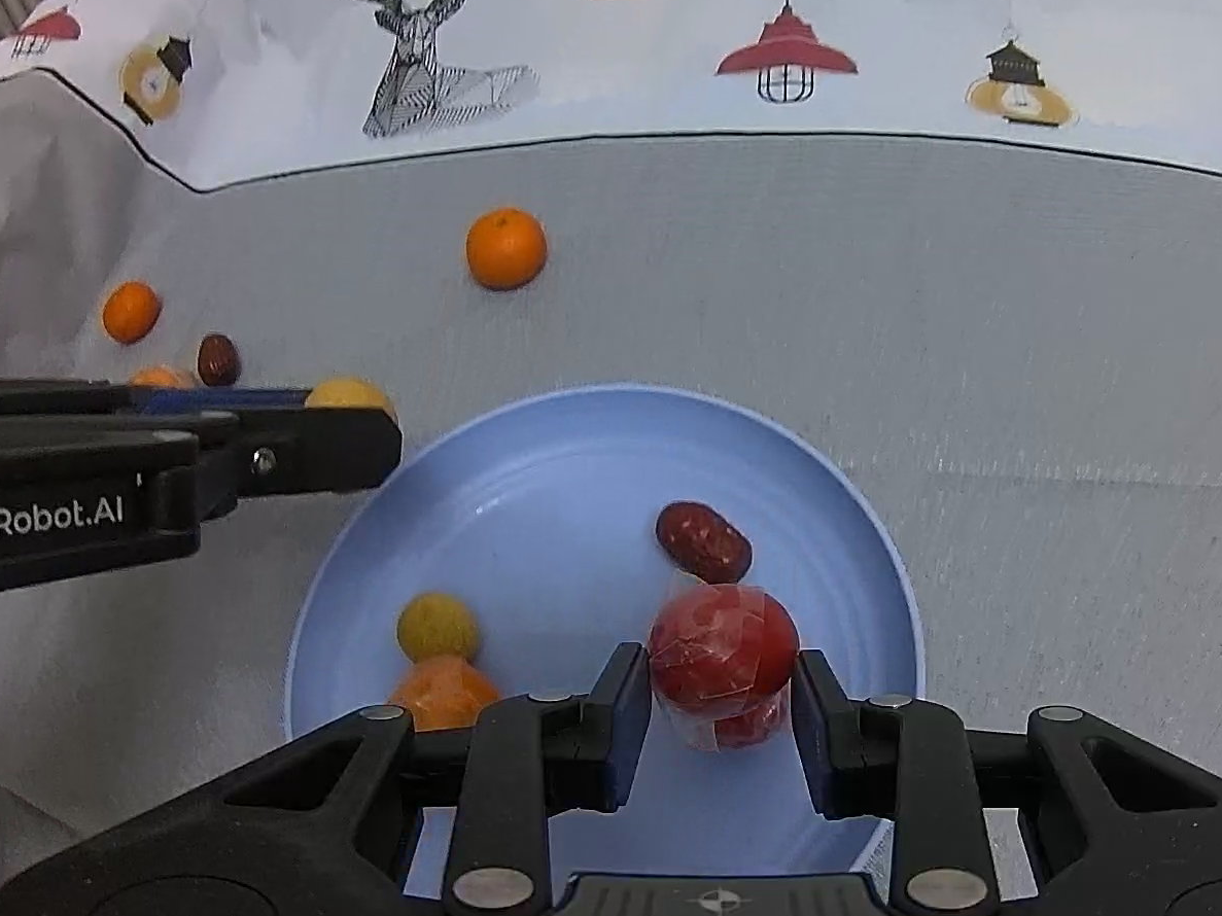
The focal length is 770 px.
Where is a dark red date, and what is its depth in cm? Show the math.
Pixel: (704, 539)
Edge pixels: (680, 570), (724, 517)
Span in the image = sqrt((724 - 680)**2 + (570 - 517)**2) = 69 px
Physical span ~ 2.2 cm
Depth = focal length * physical span / span in the image = 770 * 2.2 / 69 = 24.6 cm
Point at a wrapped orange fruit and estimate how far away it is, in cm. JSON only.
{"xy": [447, 694], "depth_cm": 20.8}
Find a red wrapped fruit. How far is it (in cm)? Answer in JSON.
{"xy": [722, 653], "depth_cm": 14.0}
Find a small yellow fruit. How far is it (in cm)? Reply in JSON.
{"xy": [439, 627], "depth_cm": 23.1}
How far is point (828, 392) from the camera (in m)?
0.292
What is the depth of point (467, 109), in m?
0.425
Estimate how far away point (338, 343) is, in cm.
33.5
